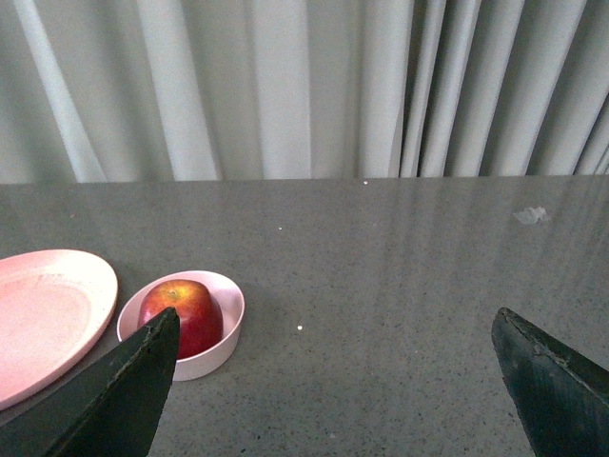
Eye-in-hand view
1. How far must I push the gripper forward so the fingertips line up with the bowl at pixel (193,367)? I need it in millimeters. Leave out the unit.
155
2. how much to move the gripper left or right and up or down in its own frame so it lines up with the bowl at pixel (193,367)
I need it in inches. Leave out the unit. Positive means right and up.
(-4.2, -7.9)
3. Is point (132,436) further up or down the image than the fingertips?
down
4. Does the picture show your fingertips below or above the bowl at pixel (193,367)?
above
